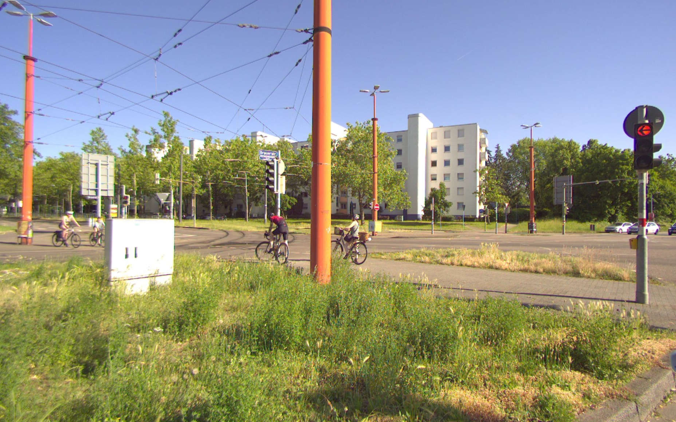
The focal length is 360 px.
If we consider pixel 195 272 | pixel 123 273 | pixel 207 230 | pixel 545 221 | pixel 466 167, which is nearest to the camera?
pixel 123 273

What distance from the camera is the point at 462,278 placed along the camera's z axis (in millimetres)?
8629

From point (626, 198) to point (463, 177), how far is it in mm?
26827

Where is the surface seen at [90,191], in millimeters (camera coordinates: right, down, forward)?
(-20253, -1522, 29412)

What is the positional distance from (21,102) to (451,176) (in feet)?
214

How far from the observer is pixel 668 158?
228 feet

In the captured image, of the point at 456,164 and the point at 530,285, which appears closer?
the point at 530,285

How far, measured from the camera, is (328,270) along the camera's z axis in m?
7.46

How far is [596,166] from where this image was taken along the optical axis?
56.6 meters

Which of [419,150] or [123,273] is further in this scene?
[419,150]

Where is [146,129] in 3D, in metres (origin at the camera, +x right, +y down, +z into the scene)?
(-23.46, -9.65, 43.97)

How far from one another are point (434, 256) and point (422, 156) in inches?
2459

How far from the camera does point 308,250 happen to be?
7675 mm

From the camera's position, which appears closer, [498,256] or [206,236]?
[498,256]

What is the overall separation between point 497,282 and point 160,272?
730 centimetres

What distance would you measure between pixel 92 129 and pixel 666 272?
6686 centimetres

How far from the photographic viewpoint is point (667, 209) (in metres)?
65.2

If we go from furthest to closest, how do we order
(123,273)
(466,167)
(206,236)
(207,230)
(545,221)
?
1. (466,167)
2. (545,221)
3. (207,230)
4. (206,236)
5. (123,273)

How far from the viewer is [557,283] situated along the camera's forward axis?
316 inches

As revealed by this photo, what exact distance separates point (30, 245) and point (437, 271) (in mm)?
19484

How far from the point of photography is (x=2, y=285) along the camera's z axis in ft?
21.3

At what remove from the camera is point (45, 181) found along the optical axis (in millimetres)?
68757

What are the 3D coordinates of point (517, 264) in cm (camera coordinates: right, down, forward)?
(536, 152, 1063)
